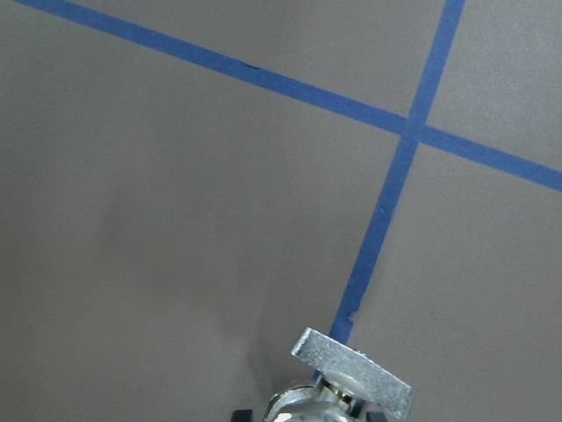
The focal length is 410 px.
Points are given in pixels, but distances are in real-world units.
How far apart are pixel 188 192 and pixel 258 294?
6.6 centimetres

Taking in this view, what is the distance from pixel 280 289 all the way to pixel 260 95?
0.105 metres

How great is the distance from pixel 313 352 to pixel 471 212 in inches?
4.47

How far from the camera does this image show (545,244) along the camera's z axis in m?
0.209

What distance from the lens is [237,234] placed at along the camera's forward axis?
8.52 inches

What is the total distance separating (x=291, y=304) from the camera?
21.2 centimetres

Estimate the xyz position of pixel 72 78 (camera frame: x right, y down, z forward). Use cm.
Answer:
(-11.7, -7.5, 22.7)

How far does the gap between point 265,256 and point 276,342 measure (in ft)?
0.146

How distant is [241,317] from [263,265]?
30 millimetres

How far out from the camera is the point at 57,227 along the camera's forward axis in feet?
0.725

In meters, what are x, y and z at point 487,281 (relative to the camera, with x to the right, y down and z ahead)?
(0.106, 0.035, 0.209)

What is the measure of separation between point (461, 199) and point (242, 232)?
0.116 meters

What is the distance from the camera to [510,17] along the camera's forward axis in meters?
0.219

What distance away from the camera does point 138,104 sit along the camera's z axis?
225 mm

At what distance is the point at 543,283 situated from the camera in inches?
8.16

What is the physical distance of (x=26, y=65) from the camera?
0.229 metres

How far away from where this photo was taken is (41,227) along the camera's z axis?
22.1 cm

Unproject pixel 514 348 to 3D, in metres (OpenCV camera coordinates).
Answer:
(0.118, 0.069, 0.205)
